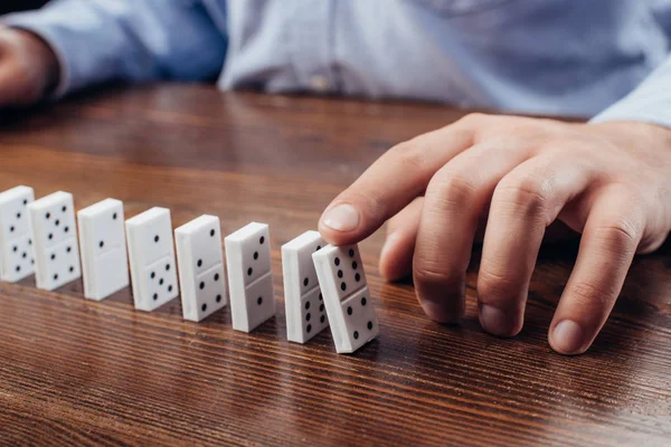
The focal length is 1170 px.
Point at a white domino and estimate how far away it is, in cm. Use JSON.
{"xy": [302, 288], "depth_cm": 50.2}
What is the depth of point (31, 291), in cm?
56.1
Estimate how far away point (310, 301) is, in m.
0.505
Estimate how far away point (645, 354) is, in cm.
48.5
